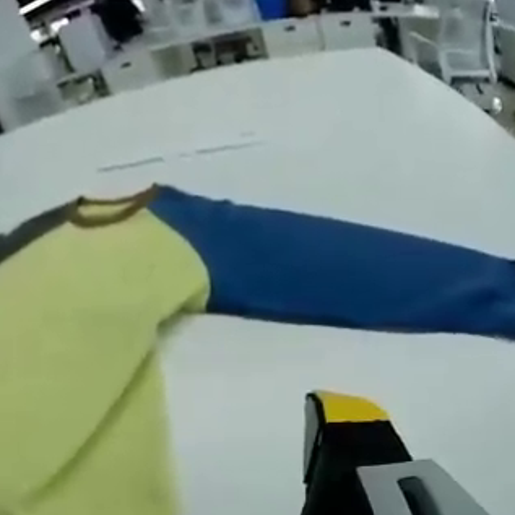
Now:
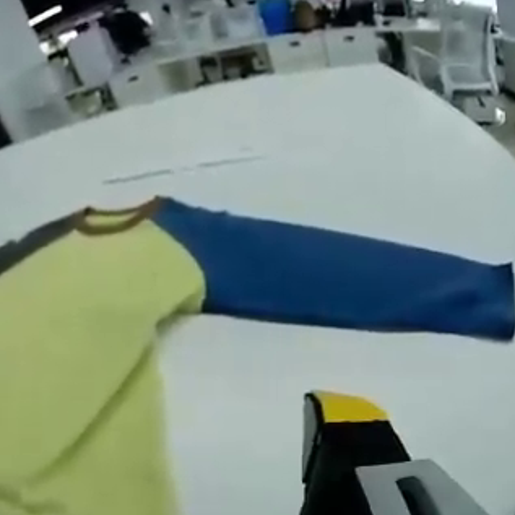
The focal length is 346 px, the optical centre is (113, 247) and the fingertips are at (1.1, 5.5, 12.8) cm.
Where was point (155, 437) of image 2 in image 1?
[158, 451]
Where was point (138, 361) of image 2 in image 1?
[140, 366]
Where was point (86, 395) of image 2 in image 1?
[84, 404]
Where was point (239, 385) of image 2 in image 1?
[248, 393]
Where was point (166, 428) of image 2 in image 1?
[170, 441]
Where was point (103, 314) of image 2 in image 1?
[99, 313]
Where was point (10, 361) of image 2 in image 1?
[2, 365]
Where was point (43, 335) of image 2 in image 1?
[35, 336]
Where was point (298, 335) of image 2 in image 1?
[309, 336]
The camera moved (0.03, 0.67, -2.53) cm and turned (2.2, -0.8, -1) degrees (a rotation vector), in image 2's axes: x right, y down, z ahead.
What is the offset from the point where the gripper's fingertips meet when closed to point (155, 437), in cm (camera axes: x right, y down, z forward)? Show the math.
Same point in image 1: (158, 451)
Lens distortion: too large to triangulate
Depth ≈ 21.4 cm
Right of the camera ≈ 2.9 cm
Down from the camera ≈ 13.2 cm
Offset = (right, down, depth) − fingertips = (2.9, 13.2, 21.4) − (1.1, 5.5, 12.8) = (1.8, 7.7, 8.6) cm
Would the fingertips close on that exact spot? no
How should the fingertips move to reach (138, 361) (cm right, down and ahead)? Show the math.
Same point in image 1: (140, 366)
Lens distortion: small
Without the rotation = (140, 366) rotated by (-2.2, 0.8, 1) degrees = (143, 382)
Shift in y = 382 − 361 = 21 px
Pixels from centre = 382 − 247 = 135 px
Depth = (focal length × move down − pixels from centre × move ahead) ÷ shift = (346 × 0.67 − 135 × (-2.53)) ÷ 21 = (231.82 − (-341.55)) ÷ 21 = 573.37 ÷ 21 = 27.3 cm
Right of the camera ≈ 2.1 cm
Down from the camera ≈ 9.4 cm
Offset = (right, down, depth) − fingertips = (2.1, 9.4, 27.3) − (1.1, 5.5, 12.8) = (1.0, 3.9, 14.5) cm
Would the fingertips close on that exact spot? no
